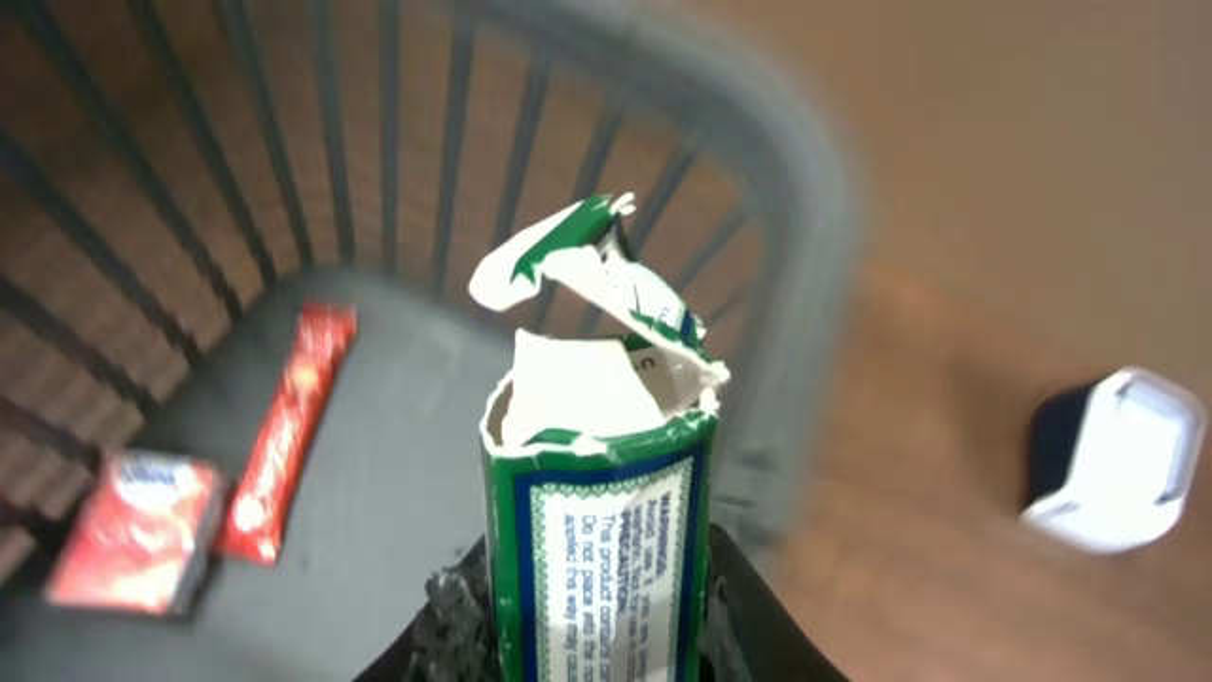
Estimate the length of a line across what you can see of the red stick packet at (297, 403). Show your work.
True span ≈ 14.9 cm
Edges: (245, 557), (330, 310)
Span in pixels = √((330 − 245)² + (557 − 310)²) = 261 px
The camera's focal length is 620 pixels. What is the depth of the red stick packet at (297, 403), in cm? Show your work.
Depth = focal length × true span ÷ span in pixels = 620 × 14.9 ÷ 261 = 35.4 cm
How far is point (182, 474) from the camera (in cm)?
31.1
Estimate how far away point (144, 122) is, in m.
0.262
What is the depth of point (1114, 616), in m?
0.487
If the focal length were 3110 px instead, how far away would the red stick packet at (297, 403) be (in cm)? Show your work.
Depth = focal length × true span ÷ span in pixels = 3110 × 14.9 ÷ 261 = 177.5 cm
